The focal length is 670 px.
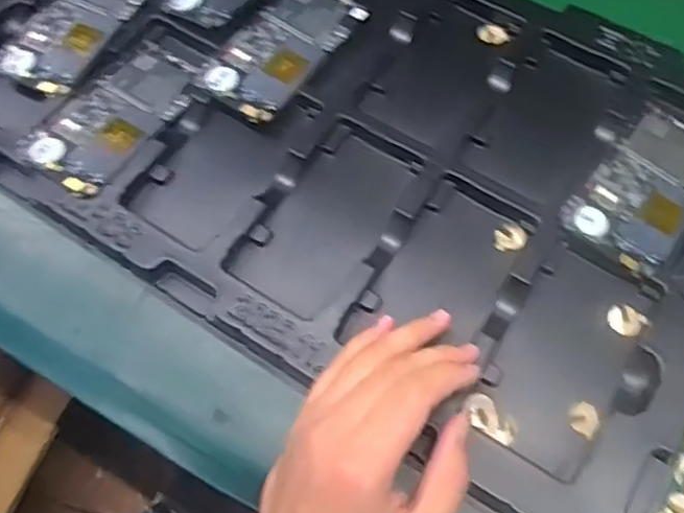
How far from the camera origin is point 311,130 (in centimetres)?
44.9

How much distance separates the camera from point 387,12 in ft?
1.587

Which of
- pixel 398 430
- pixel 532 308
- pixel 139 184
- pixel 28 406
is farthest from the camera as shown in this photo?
pixel 28 406

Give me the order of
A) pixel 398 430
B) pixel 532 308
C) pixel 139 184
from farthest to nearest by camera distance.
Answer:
pixel 139 184
pixel 532 308
pixel 398 430

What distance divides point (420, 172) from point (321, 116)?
0.079 metres

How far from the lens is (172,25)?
0.484 m

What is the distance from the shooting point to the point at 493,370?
0.379 meters

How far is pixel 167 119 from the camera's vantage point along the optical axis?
46.1 cm

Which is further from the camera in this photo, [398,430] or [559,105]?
[559,105]

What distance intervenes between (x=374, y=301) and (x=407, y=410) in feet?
0.349

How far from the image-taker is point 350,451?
30.7cm

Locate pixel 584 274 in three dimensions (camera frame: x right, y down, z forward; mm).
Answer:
(150, 11, 402)

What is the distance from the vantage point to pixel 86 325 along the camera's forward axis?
43.0cm

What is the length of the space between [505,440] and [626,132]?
0.219 meters

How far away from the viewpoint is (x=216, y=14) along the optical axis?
1.567 feet

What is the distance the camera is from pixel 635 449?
0.349 meters

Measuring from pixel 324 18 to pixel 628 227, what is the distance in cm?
25.8

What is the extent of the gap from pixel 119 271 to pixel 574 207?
0.283m

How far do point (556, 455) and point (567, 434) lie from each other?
0.014 m

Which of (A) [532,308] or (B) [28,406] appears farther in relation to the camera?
(B) [28,406]

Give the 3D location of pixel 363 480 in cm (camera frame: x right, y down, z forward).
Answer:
(1.1, 9.8, 29.9)

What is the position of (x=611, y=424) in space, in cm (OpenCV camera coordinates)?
(14.9, 9.2, 36.1)
